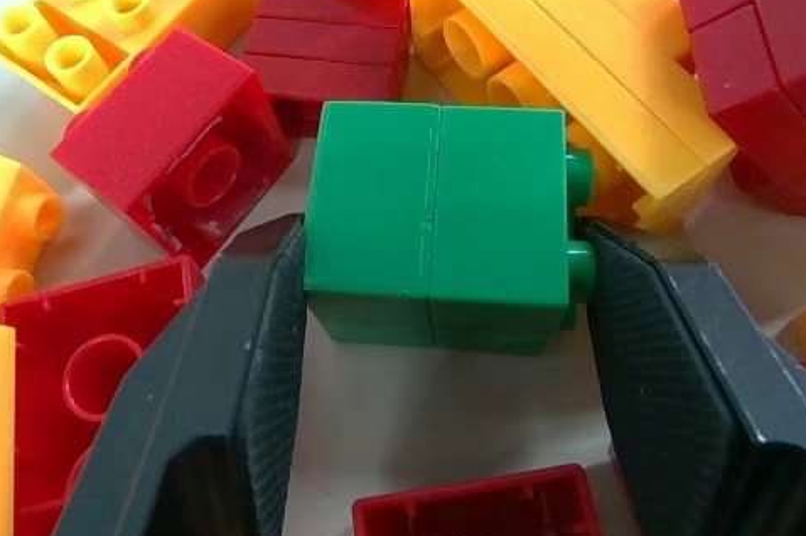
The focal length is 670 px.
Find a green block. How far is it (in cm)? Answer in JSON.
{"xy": [444, 225], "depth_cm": 9.4}
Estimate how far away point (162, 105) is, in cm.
10.8
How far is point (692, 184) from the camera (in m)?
0.095
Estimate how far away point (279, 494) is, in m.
0.073
